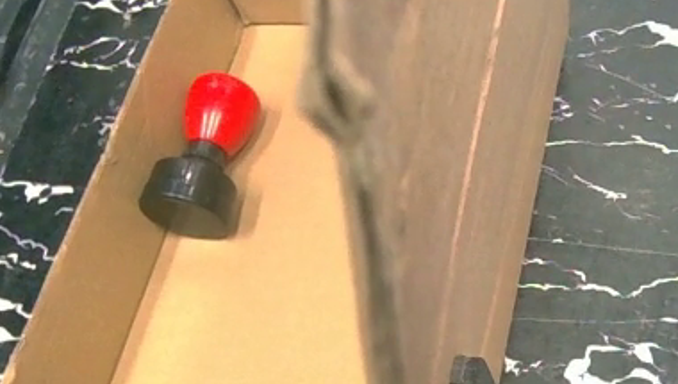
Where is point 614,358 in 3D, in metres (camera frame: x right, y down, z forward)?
(0.120, 0.072, 0.320)

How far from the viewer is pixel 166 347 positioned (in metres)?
0.368

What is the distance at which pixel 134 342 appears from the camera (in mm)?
373

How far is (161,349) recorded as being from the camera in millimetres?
369

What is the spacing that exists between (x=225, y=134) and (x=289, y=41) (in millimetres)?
74

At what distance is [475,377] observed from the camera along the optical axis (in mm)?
122

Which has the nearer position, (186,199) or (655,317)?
(655,317)

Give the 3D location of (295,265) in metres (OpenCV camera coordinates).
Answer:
(-0.019, 0.035, 0.373)

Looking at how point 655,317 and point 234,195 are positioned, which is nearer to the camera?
point 655,317

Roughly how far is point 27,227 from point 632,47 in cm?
32.6

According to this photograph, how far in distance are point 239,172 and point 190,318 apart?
0.257 feet

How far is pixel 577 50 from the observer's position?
0.401 metres

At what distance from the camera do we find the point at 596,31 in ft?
1.328

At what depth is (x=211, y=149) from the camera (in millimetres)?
390

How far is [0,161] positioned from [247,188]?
14.8 centimetres

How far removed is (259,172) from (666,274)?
8.05 inches

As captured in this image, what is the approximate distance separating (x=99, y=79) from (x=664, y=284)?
0.326m

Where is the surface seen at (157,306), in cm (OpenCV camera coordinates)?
(-8.3, 5.4, 37.9)

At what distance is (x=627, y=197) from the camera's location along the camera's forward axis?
1.164 feet

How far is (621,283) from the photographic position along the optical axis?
33.5 cm
